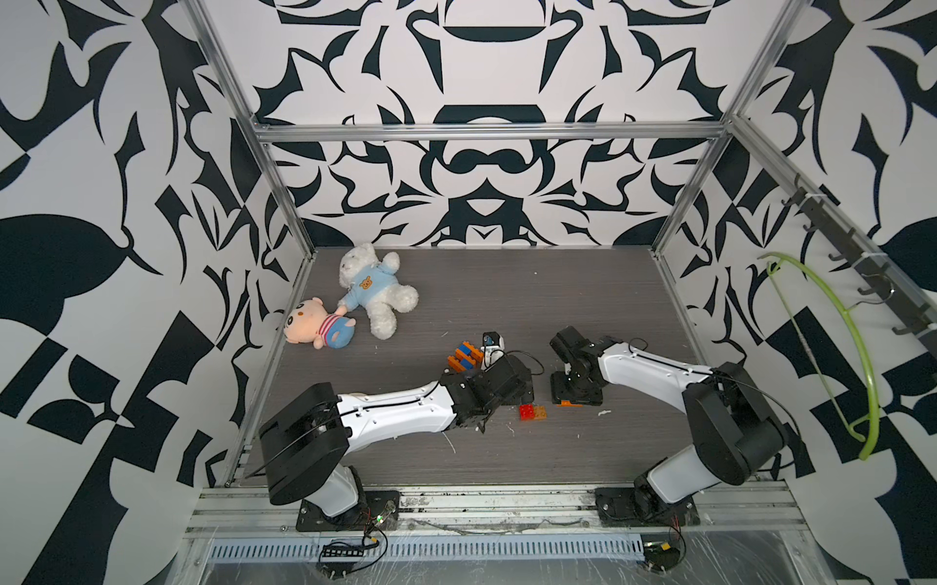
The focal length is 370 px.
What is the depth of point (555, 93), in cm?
88.5
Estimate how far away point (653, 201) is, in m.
1.148
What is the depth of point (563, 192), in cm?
112.7
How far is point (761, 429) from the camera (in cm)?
46.7
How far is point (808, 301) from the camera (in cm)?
76.2
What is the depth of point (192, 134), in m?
0.754
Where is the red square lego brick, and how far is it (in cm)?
(527, 411), 85.7 cm
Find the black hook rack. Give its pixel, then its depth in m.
(916, 320), 0.515 m
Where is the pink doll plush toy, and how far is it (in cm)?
(309, 321), 94.7 cm
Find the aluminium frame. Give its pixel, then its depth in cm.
(764, 507), 77.3 cm
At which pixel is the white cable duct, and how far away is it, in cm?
(306, 548), 71.3 cm
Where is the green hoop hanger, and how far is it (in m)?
(771, 259), 0.807 m
